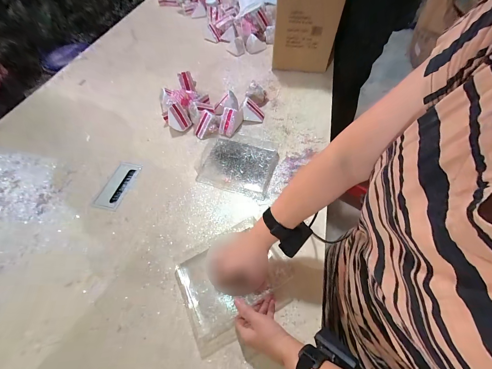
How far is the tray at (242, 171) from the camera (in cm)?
67.2
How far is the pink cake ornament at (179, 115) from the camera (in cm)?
73.8
